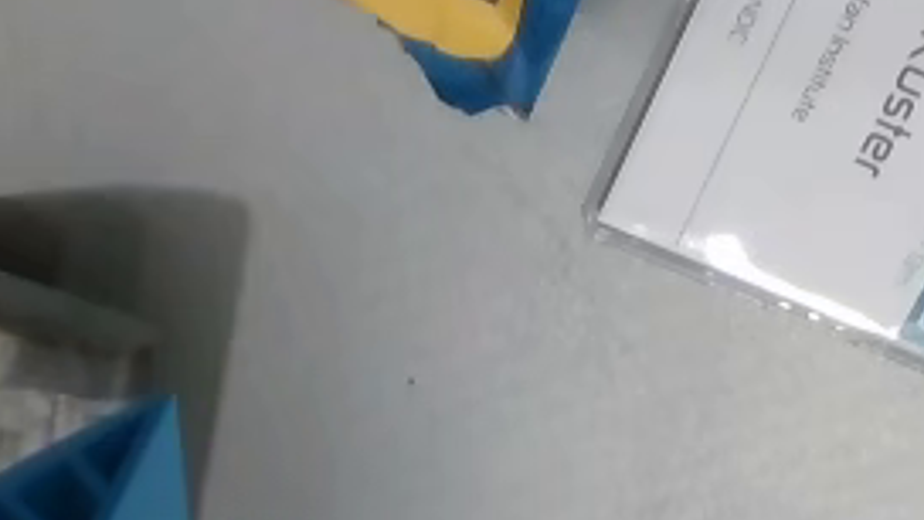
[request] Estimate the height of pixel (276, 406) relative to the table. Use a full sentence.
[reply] Pixel (276, 406) is 0.0 cm above the table.
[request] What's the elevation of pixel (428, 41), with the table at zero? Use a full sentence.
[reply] Relative to the table, the height of pixel (428, 41) is 2.6 cm.
